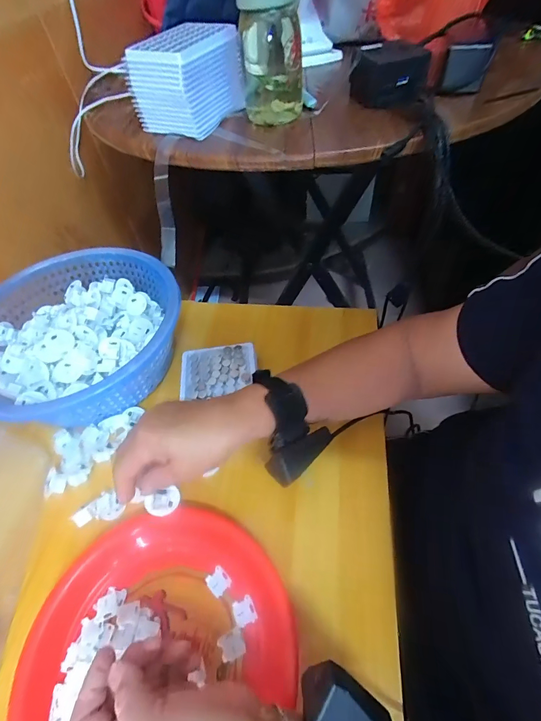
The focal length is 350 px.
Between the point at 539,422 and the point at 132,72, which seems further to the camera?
the point at 132,72

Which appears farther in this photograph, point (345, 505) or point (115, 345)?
point (115, 345)

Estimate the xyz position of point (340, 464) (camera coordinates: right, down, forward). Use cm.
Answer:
(8.0, 11.9, 39.8)

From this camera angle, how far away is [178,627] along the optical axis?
317mm

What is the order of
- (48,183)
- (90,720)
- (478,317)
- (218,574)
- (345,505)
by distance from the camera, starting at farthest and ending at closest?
(48,183) → (345,505) → (218,574) → (478,317) → (90,720)

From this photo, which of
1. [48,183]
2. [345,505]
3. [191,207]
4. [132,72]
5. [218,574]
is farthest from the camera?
[191,207]

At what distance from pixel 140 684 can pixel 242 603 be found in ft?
0.393

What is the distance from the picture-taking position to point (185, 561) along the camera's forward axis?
35.0cm

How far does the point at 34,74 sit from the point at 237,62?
0.436 meters

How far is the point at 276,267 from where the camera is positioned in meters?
1.378

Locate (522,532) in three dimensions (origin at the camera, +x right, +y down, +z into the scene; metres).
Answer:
(0.157, 0.107, 0.218)

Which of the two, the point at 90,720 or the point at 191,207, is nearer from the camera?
the point at 90,720

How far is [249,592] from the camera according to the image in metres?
0.331

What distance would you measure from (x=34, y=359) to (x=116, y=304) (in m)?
0.125

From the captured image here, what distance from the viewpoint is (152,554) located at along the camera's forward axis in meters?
0.355

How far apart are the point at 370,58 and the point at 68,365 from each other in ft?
1.779

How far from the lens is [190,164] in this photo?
438mm

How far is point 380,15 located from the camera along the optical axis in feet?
1.776

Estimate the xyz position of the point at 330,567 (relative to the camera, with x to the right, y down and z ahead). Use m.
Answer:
(0.060, 0.208, 0.350)

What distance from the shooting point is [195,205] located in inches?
48.27

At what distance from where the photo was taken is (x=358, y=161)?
0.412 meters

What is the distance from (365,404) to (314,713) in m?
0.251

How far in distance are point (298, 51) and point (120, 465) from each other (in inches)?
20.13
